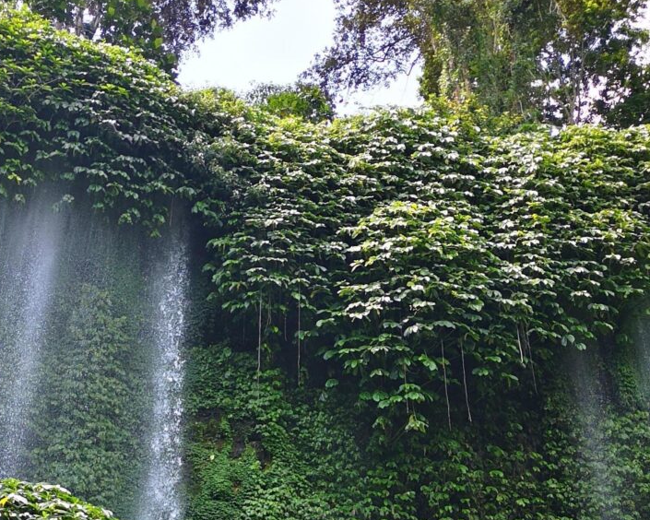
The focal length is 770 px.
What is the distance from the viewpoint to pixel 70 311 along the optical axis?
904cm

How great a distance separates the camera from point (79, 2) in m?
14.6

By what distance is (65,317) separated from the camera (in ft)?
29.5

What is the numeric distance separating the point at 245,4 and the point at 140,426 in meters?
14.5

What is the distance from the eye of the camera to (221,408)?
8920mm

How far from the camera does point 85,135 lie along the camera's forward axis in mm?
9730

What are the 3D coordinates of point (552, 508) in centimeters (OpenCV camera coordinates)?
(252, 275, 843)

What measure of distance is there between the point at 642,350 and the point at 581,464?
1917mm

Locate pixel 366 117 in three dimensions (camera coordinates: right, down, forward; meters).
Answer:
(0.61, -2.08, 11.44)

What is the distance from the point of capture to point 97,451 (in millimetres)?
8080

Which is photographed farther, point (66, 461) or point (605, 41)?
point (605, 41)

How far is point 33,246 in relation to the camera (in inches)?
368

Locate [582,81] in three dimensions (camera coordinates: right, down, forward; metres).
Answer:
(6.57, -4.54, 19.92)

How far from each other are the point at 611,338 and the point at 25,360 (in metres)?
7.12

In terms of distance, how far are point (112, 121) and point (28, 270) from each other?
2.12 metres

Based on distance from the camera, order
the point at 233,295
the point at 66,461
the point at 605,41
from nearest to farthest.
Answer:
the point at 66,461, the point at 233,295, the point at 605,41

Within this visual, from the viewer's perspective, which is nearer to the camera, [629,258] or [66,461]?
[66,461]

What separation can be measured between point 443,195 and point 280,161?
224cm

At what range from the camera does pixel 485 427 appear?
8.87m

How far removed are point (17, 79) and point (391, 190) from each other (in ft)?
16.2

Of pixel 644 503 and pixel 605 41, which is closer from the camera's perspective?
pixel 644 503

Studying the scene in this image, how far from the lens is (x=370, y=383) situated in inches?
342

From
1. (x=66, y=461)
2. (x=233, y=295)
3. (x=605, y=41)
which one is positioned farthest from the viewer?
(x=605, y=41)
